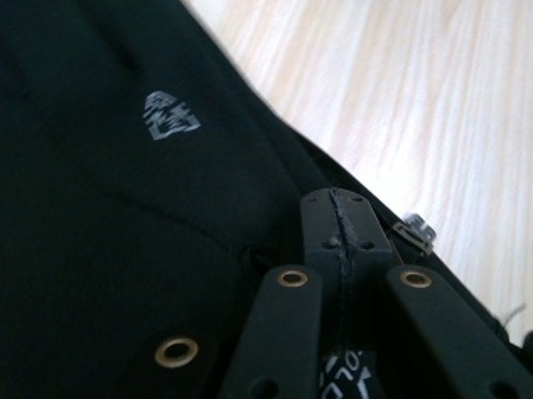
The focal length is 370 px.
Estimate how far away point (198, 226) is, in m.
0.10
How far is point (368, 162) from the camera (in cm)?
14.3
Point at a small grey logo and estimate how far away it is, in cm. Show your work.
Pixel: (171, 115)
Edge pixels: (146, 119), (186, 106)
Apparent span = √((186 − 146)² + (119 − 106)²) = 42 px
True span ≈ 1.3 cm
Depth = focal length × true span ÷ apparent span = 370 × 1.3 ÷ 42 = 11.5 cm
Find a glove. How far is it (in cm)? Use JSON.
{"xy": [93, 204], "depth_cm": 9.4}
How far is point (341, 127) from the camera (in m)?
0.14
